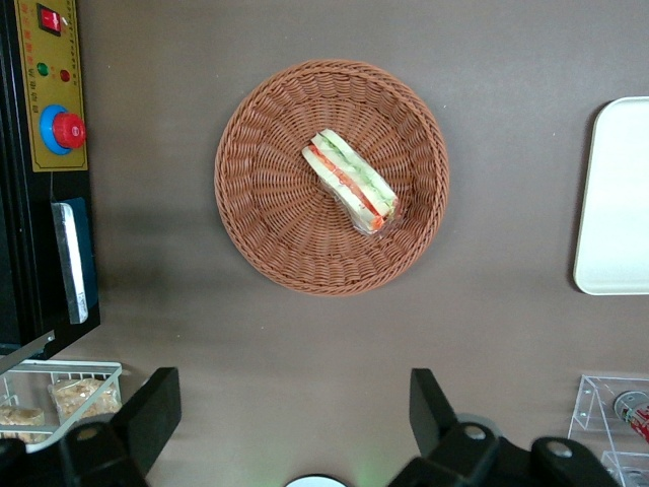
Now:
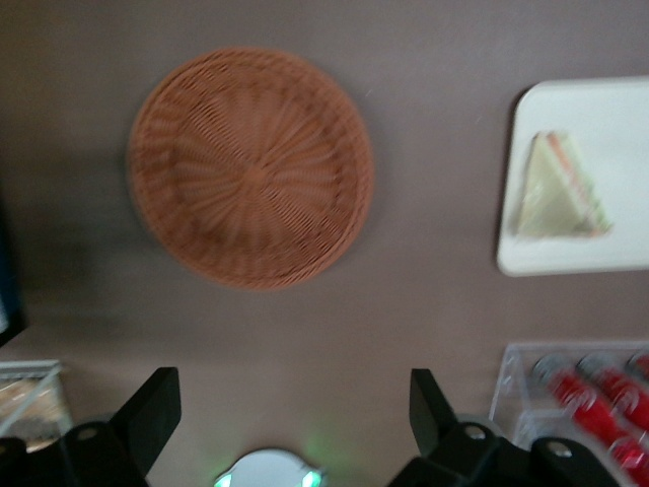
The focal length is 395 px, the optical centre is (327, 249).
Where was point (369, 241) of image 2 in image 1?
[438, 255]
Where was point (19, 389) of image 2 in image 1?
[83, 388]
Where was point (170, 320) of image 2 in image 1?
[233, 327]
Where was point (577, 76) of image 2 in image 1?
out of view
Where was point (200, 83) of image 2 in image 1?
[287, 93]
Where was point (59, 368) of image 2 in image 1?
[120, 371]
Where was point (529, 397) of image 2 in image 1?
[611, 435]
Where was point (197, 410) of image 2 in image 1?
[249, 426]
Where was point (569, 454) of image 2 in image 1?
on the gripper
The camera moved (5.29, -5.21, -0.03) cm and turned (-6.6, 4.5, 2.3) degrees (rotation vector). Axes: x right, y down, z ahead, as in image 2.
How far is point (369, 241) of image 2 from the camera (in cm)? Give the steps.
Match in image 1: (438, 255)
Lens distortion: small
Without the rotation = (438, 255) rotated by (6.6, -4.5, -2.3) degrees = (405, 206)
Parallax in x = 405 - 369 = 36 px
Pixels from centre = 405 - 327 = 78 px
Depth = (focal length * move right - pixels from centre * move ahead) / parallax = (395 * 5.29 - 78 * (-0.03)) / 36 = (2089.55 - (-2.34)) / 36 = 2091.89 / 36 = 58.1 cm
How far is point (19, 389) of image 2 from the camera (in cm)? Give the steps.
Match in image 1: (83, 388)
Lens distortion: small
Without the rotation = (83, 388) rotated by (6.6, -4.5, -2.3) degrees = (53, 355)
Parallax in x = 53 - 19 = 34 px
Pixels from centre = 53 - 327 = -274 px
Depth = (focal length * move right - pixels from centre * move ahead) / parallax = (395 * 5.29 - (-274) * (-0.03)) / 34 = (2089.55 - 8.22) / 34 = 2081.33 / 34 = 61.2 cm
